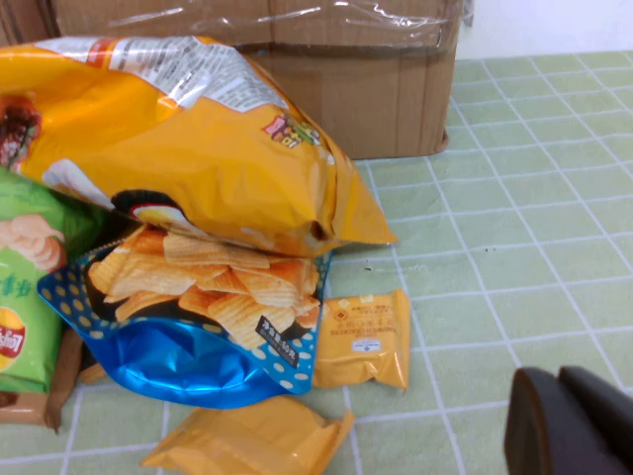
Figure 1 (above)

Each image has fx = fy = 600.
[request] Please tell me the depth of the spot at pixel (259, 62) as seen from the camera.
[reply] 423 mm
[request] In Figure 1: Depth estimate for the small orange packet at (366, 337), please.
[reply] 313 mm
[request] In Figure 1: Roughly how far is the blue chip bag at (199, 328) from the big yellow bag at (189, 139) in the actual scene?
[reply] 84 mm
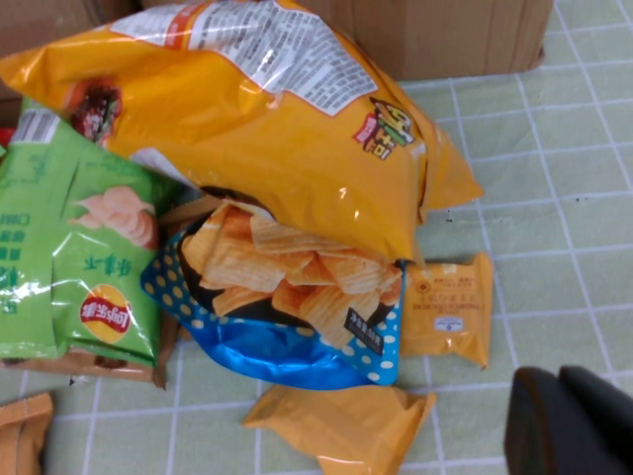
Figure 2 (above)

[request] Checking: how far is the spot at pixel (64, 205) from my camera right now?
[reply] 329 mm
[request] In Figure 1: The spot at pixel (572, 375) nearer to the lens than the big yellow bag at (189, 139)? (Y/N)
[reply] Y
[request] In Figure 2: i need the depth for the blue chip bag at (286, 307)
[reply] 279 mm
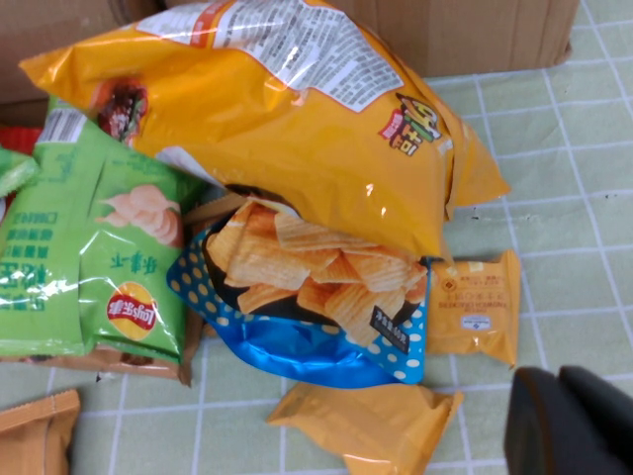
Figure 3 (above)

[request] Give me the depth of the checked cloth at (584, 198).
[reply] 376 mm
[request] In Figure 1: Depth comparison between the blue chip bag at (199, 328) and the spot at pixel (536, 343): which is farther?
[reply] the spot at pixel (536, 343)
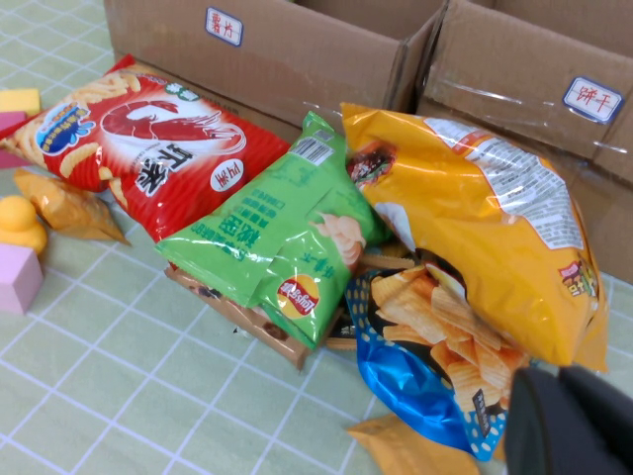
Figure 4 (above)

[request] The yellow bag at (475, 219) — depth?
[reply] 368 mm
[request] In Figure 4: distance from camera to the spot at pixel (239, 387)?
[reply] 410 mm
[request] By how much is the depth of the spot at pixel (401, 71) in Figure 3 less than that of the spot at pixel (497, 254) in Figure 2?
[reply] 82 mm
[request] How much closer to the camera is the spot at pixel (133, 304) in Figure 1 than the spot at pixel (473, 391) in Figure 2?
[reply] 51 mm
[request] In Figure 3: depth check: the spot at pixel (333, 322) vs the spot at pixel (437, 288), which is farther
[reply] the spot at pixel (437, 288)
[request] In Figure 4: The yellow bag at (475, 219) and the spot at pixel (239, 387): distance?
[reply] 192 mm
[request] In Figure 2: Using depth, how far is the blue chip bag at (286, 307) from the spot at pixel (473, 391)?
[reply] 119 mm
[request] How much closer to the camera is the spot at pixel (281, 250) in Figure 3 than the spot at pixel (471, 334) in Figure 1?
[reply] 45 mm
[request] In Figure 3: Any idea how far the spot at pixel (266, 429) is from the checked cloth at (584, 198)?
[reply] 239 mm
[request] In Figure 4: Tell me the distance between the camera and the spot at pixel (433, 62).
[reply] 488 mm
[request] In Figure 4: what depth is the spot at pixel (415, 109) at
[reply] 541 mm
